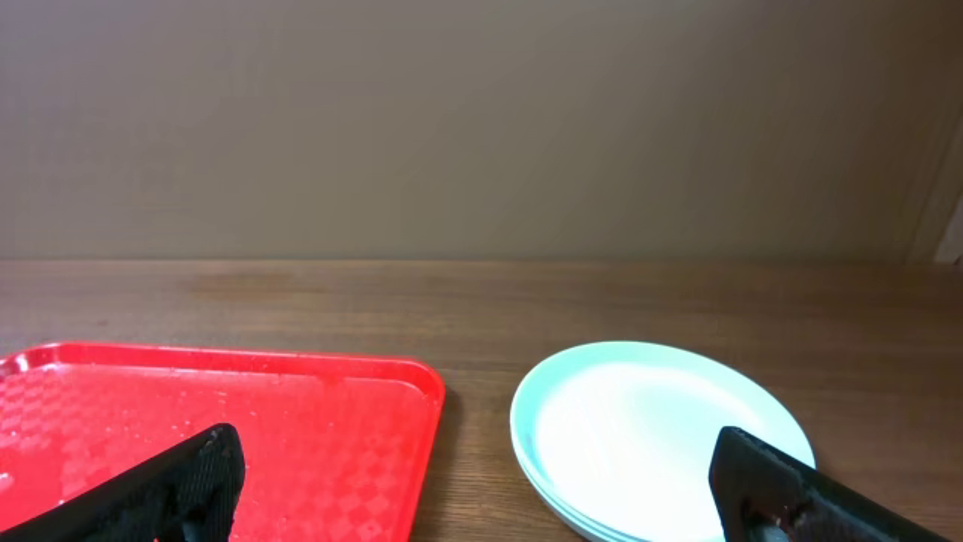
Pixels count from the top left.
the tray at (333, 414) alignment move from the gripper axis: left: 11 cm, down: 18 cm
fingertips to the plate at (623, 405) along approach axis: 22 cm
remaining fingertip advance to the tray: 22 cm
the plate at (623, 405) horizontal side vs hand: right
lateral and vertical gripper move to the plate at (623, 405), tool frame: right: 11 cm, down: 17 cm
